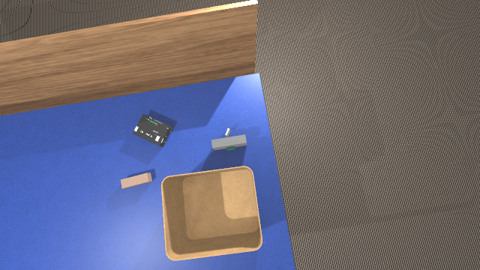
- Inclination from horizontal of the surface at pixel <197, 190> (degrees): 0
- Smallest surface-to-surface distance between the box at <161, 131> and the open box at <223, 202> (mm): 187
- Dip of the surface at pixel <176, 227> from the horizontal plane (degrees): 90
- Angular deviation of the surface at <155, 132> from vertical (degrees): 90
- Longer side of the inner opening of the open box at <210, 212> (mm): 335
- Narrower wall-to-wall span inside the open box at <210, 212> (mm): 287
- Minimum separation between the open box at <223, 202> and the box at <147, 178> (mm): 145
